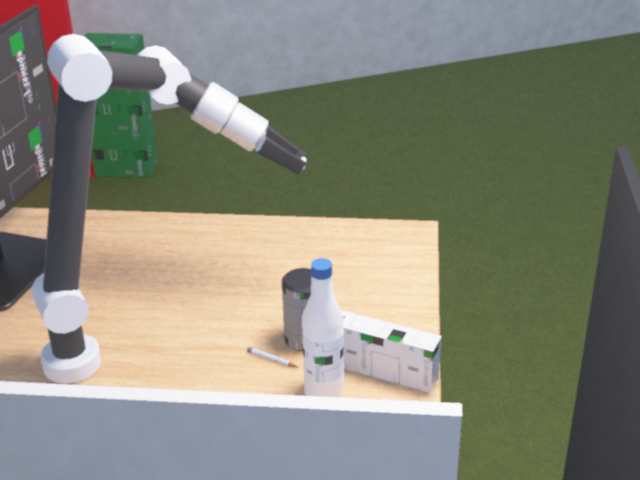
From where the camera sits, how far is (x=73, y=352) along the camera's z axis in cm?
151.5

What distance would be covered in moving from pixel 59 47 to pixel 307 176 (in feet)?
8.483

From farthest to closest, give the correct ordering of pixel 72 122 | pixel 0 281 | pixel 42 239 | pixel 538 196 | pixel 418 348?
1. pixel 538 196
2. pixel 42 239
3. pixel 0 281
4. pixel 418 348
5. pixel 72 122

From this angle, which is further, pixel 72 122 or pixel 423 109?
pixel 423 109

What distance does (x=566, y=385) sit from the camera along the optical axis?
2.822m

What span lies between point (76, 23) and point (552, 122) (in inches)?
80.91

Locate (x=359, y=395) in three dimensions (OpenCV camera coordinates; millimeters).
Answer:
(60, 234, 1489)

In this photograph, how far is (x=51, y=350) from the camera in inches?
60.53

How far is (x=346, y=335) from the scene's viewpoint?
1503 millimetres

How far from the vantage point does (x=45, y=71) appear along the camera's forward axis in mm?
1821

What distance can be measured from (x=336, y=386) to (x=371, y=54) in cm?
337.5

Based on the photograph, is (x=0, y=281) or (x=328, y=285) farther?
(x=0, y=281)

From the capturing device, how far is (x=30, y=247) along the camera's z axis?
6.018 feet

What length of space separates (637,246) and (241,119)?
672 millimetres

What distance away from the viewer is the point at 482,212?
3632 millimetres

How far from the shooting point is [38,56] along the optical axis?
5.879ft

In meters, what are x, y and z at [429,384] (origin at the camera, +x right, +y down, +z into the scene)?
(0.164, 0.217, 1.482)

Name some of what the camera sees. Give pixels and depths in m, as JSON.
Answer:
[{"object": "pen", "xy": [271, 357], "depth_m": 1.556}]
